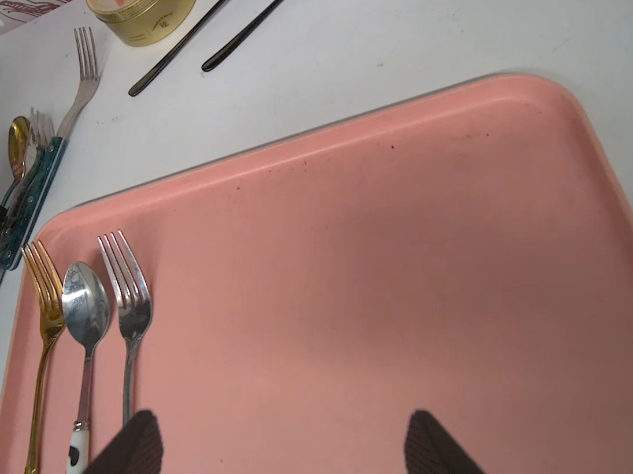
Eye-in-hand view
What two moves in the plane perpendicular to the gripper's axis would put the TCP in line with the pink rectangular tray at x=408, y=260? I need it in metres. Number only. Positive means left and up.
[-0.069, -0.031]
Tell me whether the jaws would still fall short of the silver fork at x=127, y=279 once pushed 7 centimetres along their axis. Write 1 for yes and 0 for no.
1
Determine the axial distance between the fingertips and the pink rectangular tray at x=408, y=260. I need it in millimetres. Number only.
118
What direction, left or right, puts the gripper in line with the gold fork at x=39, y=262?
left
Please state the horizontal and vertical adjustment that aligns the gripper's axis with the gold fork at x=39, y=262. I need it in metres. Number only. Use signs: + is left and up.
[0.182, -0.075]
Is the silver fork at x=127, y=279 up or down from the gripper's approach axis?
down
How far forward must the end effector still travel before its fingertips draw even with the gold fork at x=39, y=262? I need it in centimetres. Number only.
18.0
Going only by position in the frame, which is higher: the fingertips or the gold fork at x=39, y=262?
the gold fork at x=39, y=262
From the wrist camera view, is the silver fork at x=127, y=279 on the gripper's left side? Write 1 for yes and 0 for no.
1
